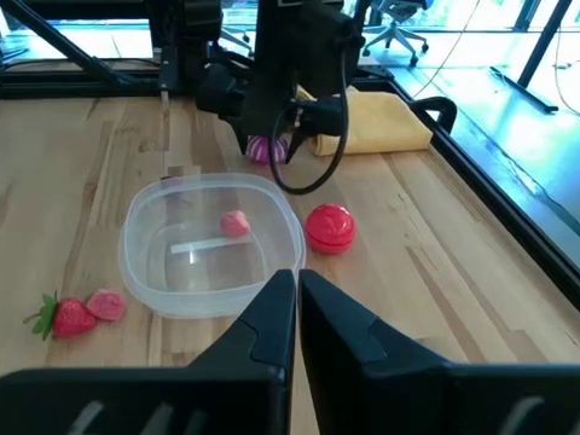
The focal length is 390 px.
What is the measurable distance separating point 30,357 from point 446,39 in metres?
4.201

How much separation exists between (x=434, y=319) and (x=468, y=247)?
0.408 ft

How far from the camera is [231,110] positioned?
498 mm

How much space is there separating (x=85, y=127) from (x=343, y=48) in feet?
1.385

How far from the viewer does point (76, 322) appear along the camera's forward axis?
12.69 inches

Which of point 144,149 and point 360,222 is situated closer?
point 360,222

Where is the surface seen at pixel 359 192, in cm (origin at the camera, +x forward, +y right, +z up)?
(52.9, 9.1, 3.3)

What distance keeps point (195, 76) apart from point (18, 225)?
39.5cm

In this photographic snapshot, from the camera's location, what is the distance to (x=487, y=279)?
0.433 m

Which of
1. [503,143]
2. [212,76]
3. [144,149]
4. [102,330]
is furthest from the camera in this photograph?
[503,143]

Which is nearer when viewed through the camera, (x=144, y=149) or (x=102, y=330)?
(x=102, y=330)

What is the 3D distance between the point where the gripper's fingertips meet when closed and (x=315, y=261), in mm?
318

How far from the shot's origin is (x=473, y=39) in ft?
12.409

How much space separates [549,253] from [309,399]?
0.321 meters

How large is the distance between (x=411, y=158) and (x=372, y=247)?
215 millimetres

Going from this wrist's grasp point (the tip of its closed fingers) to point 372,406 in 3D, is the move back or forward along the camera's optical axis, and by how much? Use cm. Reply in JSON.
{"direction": "back", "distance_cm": 5.6}

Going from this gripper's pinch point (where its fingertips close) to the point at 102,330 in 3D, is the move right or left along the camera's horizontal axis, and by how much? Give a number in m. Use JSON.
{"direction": "left", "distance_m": 0.169}

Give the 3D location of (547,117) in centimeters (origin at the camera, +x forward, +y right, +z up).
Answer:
(300.7, 189.0, 73.4)

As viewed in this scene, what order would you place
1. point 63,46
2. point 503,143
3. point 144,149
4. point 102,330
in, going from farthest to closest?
point 503,143
point 63,46
point 144,149
point 102,330

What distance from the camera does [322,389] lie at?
3.13 inches

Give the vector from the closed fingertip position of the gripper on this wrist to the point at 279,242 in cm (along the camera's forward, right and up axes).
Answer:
(32.9, -1.5, -0.9)

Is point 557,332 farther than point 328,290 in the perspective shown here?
Yes

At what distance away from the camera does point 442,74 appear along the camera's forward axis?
3497mm

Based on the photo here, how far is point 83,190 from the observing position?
47.4 centimetres

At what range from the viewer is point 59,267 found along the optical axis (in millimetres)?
381

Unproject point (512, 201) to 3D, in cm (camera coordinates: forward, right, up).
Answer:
(51.5, 28.1, 2.1)

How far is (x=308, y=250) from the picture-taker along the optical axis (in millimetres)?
437
